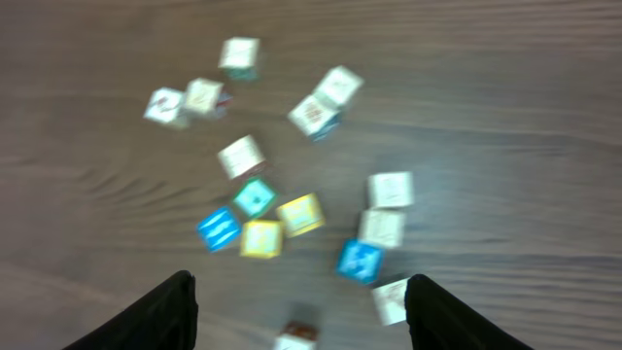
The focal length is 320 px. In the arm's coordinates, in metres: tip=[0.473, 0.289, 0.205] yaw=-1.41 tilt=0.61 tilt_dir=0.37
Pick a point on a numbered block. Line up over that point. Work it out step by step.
Numbered block: pixel (298, 213)
Going straight down, the gripper lands at: (339, 246)
Offset right in the picture: about -0.035 m
Offset up in the picture: about 0.030 m
Picture right, in the arm's axes = (cos(yaw), sin(yaw)) = (cos(-1.41), sin(-1.41)) = (0.160, -0.987)
Picture up, in the arm's axes = (-sin(yaw), cos(yaw)) = (0.987, 0.160)
Move = offset right * picture right + offset up * picture up = -0.035 * (0.160, -0.987) + 0.030 * (0.987, 0.160) = (0.024, 0.039) m
New position = tip + move = (0.473, 0.289) + (0.024, 0.039) = (0.497, 0.328) m
Length of the move = sqrt(0.024^2 + 0.039^2) = 0.046 m
Lined up before the move (within 0.02 m)? 0.046 >= 0.02, so no
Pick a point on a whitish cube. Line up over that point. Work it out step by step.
Whitish cube: pixel (162, 113)
Going straight down, the gripper lands at: (339, 246)
Offset right in the picture: about -0.177 m
Offset up in the picture: about 0.130 m
Picture right, in the arm's axes = (cos(yaw), sin(yaw)) = (cos(-1.41), sin(-1.41)) = (0.160, -0.987)
Picture up, in the arm's axes = (-sin(yaw), cos(yaw)) = (0.987, 0.160)
Move = offset right * picture right + offset up * picture up = -0.177 * (0.160, -0.987) + 0.130 * (0.987, 0.160) = (0.100, 0.195) m
New position = tip + move = (0.473, 0.289) + (0.100, 0.195) = (0.573, 0.484) m
Length of the move = sqrt(0.100^2 + 0.195^2) = 0.219 m
Lined up before the move (within 0.02 m)? 0.219 >= 0.02, so no
